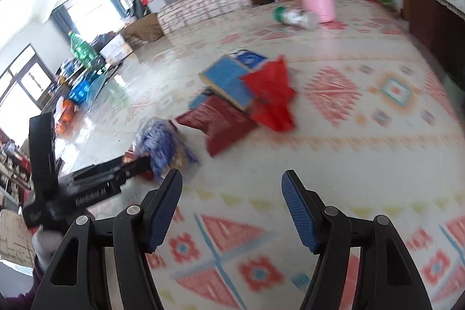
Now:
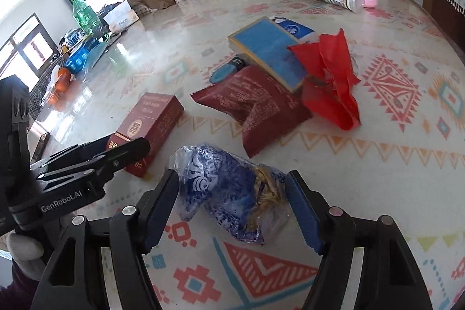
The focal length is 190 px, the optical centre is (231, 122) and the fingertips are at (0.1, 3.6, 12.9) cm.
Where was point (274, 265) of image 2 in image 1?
[233, 228]
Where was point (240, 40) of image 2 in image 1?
[207, 76]
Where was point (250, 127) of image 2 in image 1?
[210, 139]
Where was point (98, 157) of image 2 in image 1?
[115, 169]
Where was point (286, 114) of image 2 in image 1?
[235, 127]
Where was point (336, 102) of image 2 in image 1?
[273, 113]
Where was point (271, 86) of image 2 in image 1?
[224, 109]
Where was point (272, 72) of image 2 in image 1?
[229, 98]
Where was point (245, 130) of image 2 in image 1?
[208, 141]
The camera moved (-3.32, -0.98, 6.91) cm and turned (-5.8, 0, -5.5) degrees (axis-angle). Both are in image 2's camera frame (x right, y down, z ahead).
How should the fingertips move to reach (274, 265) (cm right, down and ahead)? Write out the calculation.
In image 1: (233, 228)
Lens distortion: too large to triangulate
Depth ≈ 9.1 cm
Right of the camera ≈ 2.7 cm
Down from the camera ≈ 8.8 cm
From the fingertips = (right, down, depth) − fingertips = (2.7, 8.8, 9.1) − (0.1, 3.6, 12.9) = (2.6, 5.2, -3.8) cm
Between the fingers? no
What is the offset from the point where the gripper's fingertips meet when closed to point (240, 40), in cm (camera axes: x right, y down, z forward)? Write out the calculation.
In image 1: (207, 76)
Lens distortion: small
Corrected for the turn = (207, 76) rotated by (5.8, 0, 5.5) degrees = (212, 53)
Parallax in x = 212 − 240 = -28 px
Pixels from centre = 212 − 231 = -19 px
Depth = (focal length × move right − pixels from centre × move ahead) ÷ parallax = (190 × (-3.32) − (-19) × 6.91) ÷ (-28) = (-630.8 − (-131.29)) ÷ (-28) = -499.51 ÷ (-28) = 17.8 cm
Right of the camera ≈ 0.9 cm
Down from the camera ≈ -8.3 cm
From the fingertips = (right, down, depth) − fingertips = (0.9, -8.3, 17.8) − (0.1, 3.6, 12.9) = (0.8, -11.9, 4.9) cm
Between the fingers? no
